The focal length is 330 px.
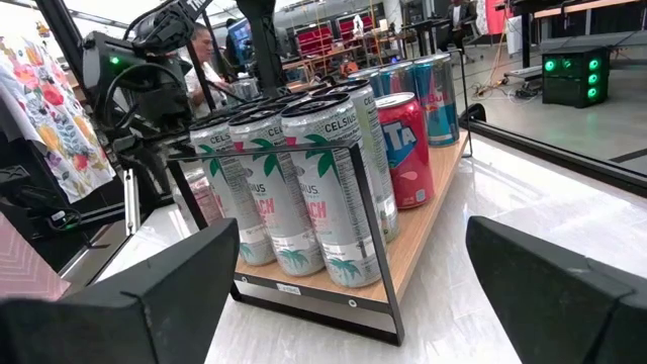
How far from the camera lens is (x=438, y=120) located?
51.1 centimetres

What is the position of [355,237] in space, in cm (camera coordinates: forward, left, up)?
(25.9, -2.4, -4.5)

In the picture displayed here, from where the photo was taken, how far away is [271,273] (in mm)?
332

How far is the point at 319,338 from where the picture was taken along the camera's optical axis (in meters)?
0.30

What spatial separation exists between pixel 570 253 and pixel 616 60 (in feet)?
16.47

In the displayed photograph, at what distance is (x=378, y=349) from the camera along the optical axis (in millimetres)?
276

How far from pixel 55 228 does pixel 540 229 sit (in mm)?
983

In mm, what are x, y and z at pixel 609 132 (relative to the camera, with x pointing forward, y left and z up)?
(2577, -2265, 370)

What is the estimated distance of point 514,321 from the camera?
0.08 metres

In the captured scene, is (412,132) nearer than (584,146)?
Yes

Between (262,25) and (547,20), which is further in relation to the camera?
(547,20)

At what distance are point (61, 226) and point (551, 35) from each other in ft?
14.64

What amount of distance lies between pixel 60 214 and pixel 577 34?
4.41 metres

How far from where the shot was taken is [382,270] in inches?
9.68

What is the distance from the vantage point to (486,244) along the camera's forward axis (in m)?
0.09

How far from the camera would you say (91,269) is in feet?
1.85

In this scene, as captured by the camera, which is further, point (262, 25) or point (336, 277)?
point (262, 25)

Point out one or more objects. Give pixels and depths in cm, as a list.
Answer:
- shelf (425, 228): 34.9 cm
